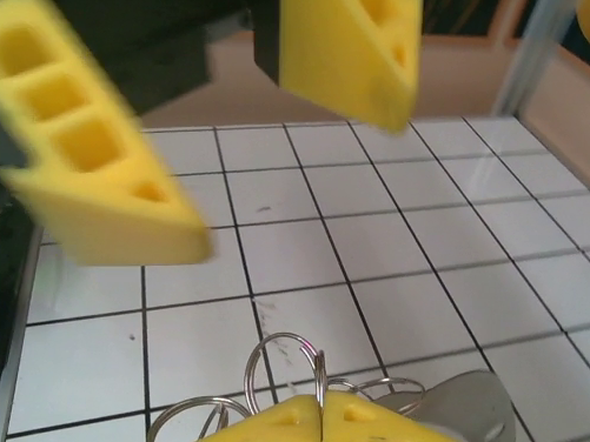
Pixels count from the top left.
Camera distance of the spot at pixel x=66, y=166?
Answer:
Maybe 9.0 centimetres.
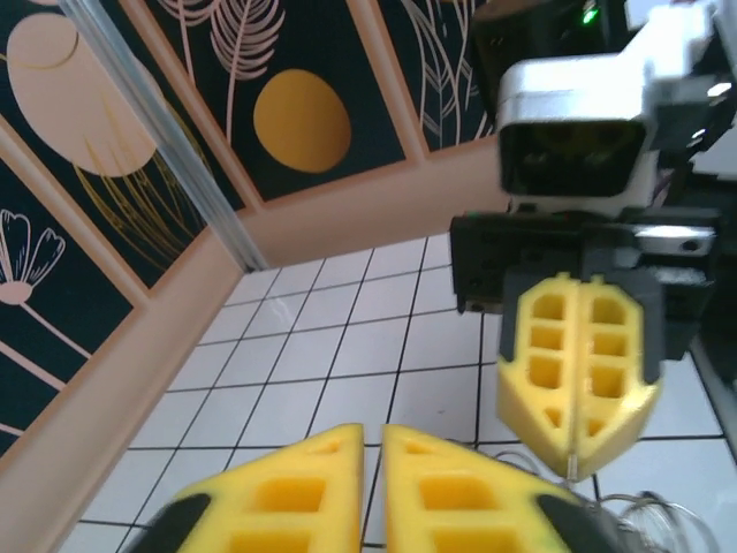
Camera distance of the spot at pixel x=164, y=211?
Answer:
Maybe 82.9 centimetres.
